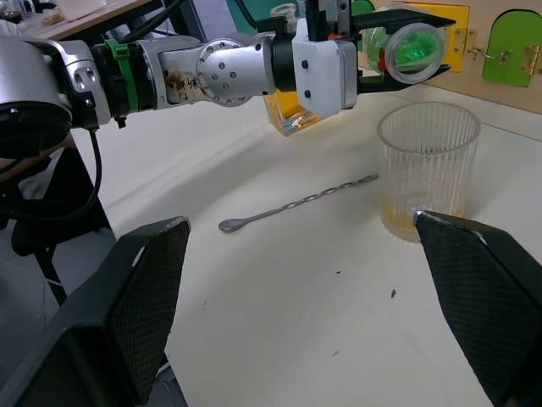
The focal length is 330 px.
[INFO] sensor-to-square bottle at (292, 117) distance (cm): 42.7
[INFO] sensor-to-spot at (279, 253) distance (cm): 29.9
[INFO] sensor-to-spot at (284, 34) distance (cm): 26.8
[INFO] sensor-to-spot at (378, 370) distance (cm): 21.2
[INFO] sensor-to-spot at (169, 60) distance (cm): 28.2
